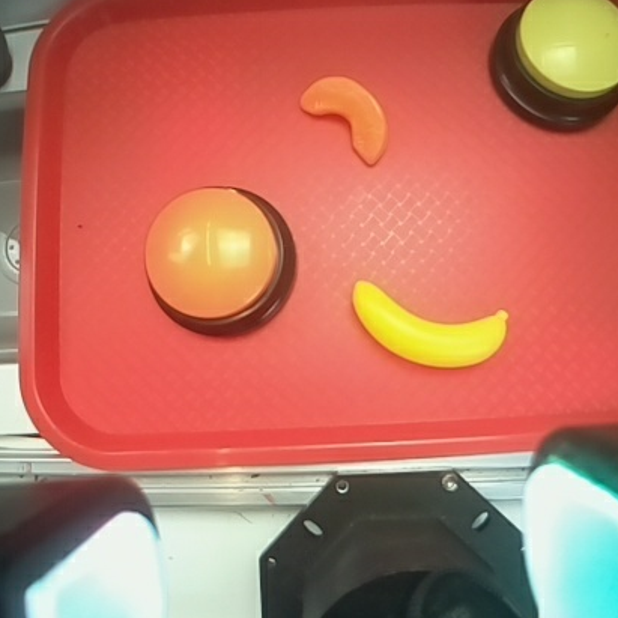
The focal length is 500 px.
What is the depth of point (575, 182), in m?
0.31
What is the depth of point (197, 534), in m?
0.29
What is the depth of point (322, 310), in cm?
29.9
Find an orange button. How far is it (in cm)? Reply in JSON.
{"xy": [215, 256], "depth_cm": 26.5}
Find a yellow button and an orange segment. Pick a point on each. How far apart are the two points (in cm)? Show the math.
Yellow button: at (567, 50), depth ≈ 28.2 cm
Orange segment: at (352, 113), depth ≈ 30.2 cm
Difference across the image ≈ 13.1 cm
Depth difference = 30.2 − 28.2 = 2.0 cm
Distance = √(difference across the image² + depth difference²) = √(13.1² + 2.0²) = 13.3 cm
